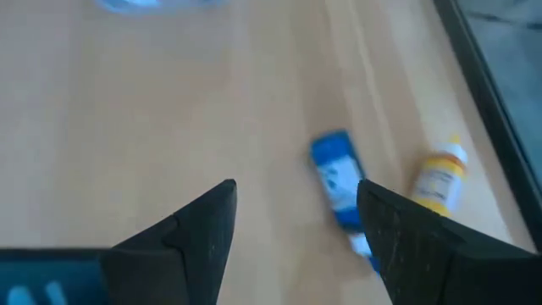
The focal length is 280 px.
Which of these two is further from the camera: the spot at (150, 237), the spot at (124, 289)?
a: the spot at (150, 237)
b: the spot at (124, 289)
a
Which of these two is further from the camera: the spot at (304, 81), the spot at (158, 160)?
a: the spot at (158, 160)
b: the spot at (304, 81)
b
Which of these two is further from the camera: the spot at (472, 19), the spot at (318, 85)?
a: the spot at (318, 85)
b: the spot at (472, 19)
b
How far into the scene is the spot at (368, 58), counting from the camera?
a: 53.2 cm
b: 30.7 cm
b
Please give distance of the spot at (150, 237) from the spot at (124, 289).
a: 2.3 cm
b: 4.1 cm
a
